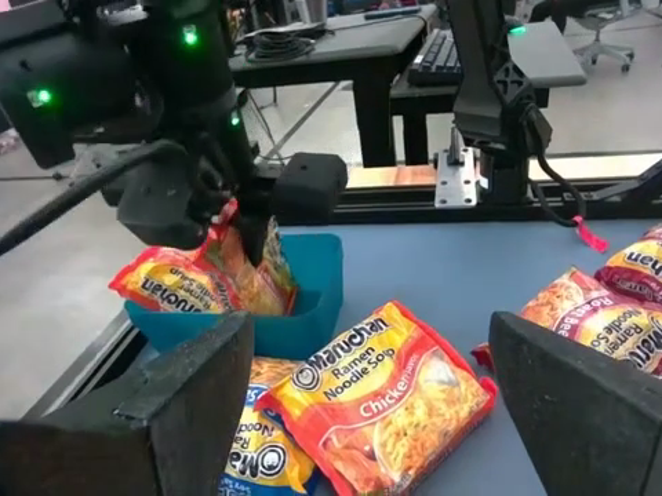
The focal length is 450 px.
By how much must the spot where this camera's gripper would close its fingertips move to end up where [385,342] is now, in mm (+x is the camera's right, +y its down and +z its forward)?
(31, 52, 232)

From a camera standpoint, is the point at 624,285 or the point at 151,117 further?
the point at 624,285

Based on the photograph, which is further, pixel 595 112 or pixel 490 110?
pixel 595 112

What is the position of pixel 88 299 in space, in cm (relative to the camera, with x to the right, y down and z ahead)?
(-114.2, 24.4, 209.6)

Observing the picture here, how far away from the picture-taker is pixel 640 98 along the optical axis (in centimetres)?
301.8

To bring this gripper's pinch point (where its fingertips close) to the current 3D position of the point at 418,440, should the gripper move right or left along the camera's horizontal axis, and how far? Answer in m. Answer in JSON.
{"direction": "right", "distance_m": 0.045}

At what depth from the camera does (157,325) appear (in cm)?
39.1

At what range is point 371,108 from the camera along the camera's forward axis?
953mm

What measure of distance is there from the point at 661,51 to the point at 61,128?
4908mm

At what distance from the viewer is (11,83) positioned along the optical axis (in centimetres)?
19.9

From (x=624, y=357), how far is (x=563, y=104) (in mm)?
3382

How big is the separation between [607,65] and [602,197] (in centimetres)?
404.7

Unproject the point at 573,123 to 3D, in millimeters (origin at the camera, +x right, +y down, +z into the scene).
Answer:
(1553, -801, 2852)

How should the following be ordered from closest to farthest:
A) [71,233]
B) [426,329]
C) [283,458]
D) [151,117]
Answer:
[151,117] < [283,458] < [426,329] < [71,233]

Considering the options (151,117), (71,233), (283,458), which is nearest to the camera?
(151,117)

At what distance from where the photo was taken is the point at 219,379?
0.267 feet

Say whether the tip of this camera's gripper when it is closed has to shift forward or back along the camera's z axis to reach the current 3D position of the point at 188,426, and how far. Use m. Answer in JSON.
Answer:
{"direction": "back", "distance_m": 0.040}

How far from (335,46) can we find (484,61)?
0.606 meters

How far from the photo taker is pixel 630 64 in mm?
3583

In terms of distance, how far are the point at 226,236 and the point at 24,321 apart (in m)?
2.171

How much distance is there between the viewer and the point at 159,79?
252 mm

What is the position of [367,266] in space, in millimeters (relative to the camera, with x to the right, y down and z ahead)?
(41, 21, 508)

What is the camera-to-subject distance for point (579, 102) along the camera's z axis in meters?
3.132

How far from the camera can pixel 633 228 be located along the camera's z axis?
1.599ft

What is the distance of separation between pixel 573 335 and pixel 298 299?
0.252 metres

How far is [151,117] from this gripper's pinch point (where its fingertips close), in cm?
20.3

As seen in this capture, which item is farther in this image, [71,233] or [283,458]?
[71,233]
